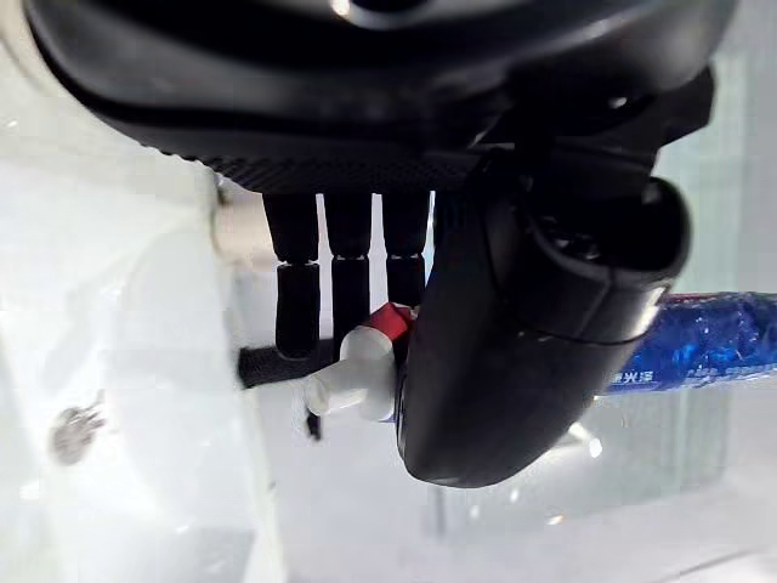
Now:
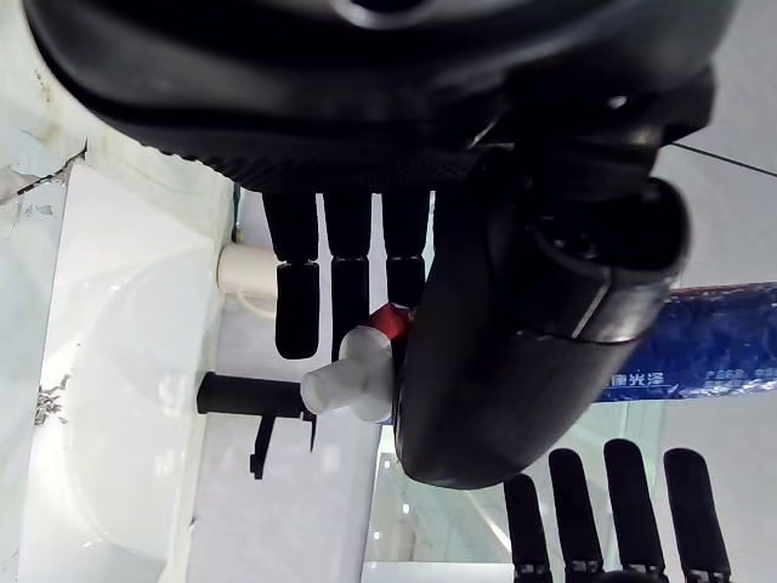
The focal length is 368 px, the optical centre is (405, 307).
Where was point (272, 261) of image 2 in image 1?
hidden
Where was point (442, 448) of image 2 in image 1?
on the gripper
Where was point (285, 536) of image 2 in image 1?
[361, 483]
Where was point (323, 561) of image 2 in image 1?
[402, 498]
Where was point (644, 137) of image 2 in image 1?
on the gripper
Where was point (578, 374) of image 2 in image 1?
on the gripper
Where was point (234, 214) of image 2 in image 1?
[213, 179]
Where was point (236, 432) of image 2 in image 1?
[287, 400]
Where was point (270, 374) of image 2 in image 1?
hidden
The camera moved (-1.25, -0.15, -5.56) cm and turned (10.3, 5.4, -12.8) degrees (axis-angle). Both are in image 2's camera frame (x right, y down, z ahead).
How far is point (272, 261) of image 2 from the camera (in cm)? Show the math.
Match in image 1: hidden, so can't triangulate
Depth by eye ≈ 54.8 cm
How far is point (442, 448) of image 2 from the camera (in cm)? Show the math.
Match in image 1: it moves with the camera, so can't triangulate
Depth by eye ≈ 6.4 cm
